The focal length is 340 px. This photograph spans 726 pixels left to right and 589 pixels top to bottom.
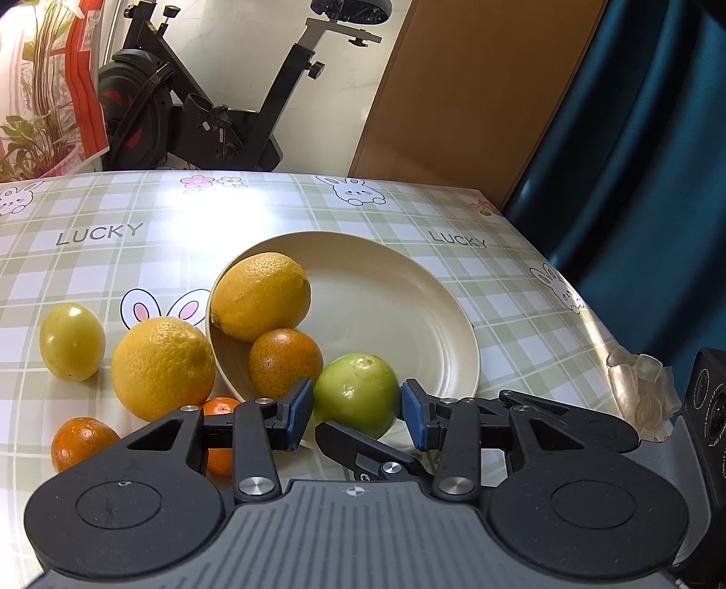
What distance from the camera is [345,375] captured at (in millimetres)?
148

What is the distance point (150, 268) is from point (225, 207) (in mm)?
116

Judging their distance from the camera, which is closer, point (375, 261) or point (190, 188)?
point (375, 261)

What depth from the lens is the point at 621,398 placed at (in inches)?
10.86

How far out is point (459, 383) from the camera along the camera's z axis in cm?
22.5

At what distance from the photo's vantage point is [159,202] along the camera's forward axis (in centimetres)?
30.0

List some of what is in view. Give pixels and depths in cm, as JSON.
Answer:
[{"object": "plate", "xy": [409, 317], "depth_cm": 27.9}, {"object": "lemon", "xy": [262, 296], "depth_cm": 18.7}, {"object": "green fruit", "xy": [355, 399], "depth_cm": 14.2}, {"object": "orange", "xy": [285, 363], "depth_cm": 17.4}]

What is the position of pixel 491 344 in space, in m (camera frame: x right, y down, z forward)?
(0.124, 0.035, 0.292)

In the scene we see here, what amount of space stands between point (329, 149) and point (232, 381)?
1177 mm

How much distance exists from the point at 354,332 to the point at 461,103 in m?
0.48

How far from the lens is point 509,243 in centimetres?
46.0

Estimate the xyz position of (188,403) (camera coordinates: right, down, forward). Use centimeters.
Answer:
(-7.9, 4.7, 14.4)

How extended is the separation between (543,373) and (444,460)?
27.0 centimetres

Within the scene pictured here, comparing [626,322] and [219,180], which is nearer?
[219,180]

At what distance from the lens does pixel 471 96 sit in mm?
484

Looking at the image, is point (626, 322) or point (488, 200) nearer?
point (626, 322)

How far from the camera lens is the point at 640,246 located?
36.7 cm

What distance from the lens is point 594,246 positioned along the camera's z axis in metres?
0.47
